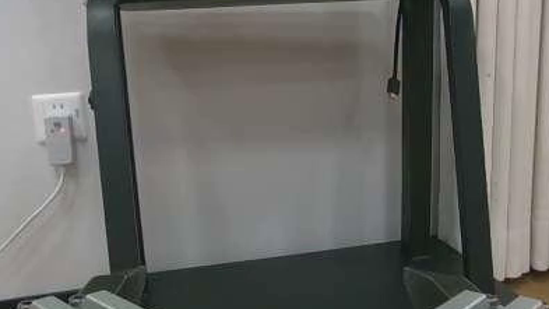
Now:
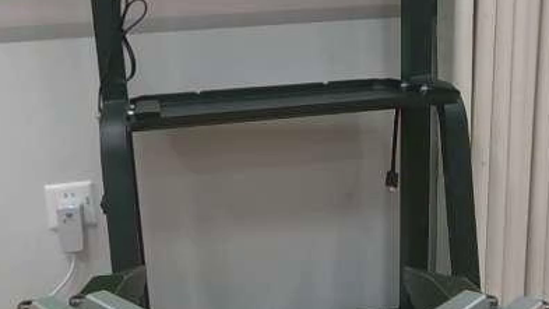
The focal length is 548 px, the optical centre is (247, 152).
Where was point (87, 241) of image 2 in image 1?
[76, 155]
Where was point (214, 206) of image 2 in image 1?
[209, 124]
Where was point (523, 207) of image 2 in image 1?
[530, 125]
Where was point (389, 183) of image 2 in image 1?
[390, 91]
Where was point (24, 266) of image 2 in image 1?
[10, 181]
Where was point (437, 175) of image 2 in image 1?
[441, 91]
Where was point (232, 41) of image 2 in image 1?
out of view
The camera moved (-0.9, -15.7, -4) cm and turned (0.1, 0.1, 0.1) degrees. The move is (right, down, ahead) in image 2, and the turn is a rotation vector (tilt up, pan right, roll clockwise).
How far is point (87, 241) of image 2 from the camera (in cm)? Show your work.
Same point in image 1: (76, 155)
Lens distortion: small
With the camera's turn undone = (76, 155) rotated by (-0.1, -0.1, -0.1) degrees = (75, 156)
Shift in y = 156 - 241 = -85 px
Pixels from centre = 156 - 152 = 4 px
Depth = (focal length * move down - pixels from centre * move ahead) / shift = (548 * (-15.7) - 4 * (-4)) / (-85) = (-8603.6 - (-16)) / (-85) = -8587.6 / (-85) = 101.0 cm
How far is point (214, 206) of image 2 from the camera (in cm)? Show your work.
Same point in image 1: (209, 124)
Lens distortion: small
With the camera's turn undone = (209, 124) rotated by (-0.1, -0.1, -0.1) degrees = (208, 125)
Shift in y = 125 - 206 = -81 px
Pixels from centre = 125 - 152 = -27 px
Depth = (focal length * move down - pixels from centre * move ahead) / shift = (548 * (-15.7) - (-27) * (-4)) / (-81) = (-8603.6 - 108) / (-81) = -8711.6 / (-81) = 107.6 cm
